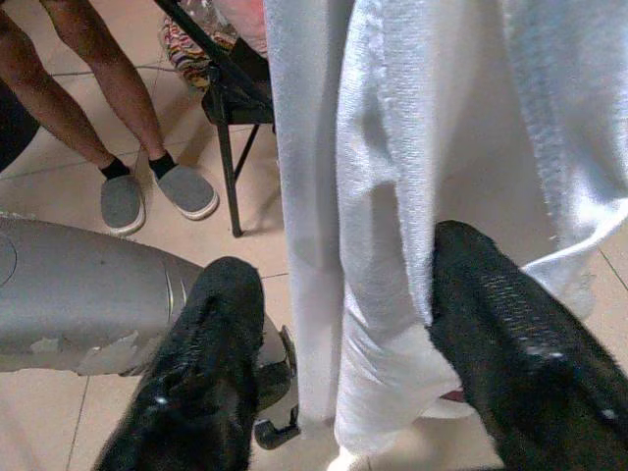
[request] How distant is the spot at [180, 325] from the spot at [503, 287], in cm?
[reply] 5.9 centimetres
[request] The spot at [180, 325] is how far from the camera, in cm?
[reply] 7.5 centimetres
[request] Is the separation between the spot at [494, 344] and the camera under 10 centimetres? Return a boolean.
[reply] true
